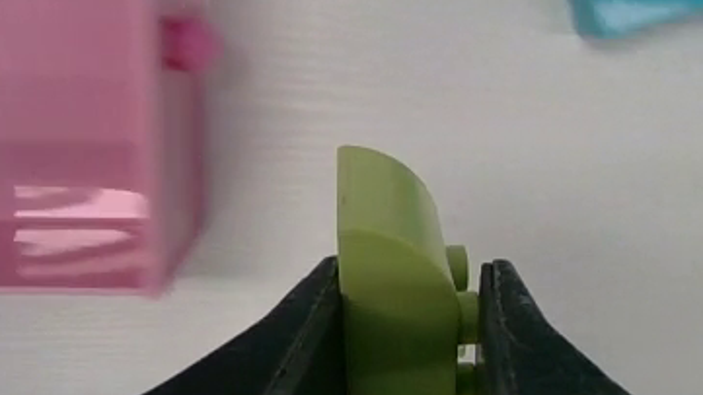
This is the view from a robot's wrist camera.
The lateral correction needed for the pink tray located at x=10, y=111 is to the left.
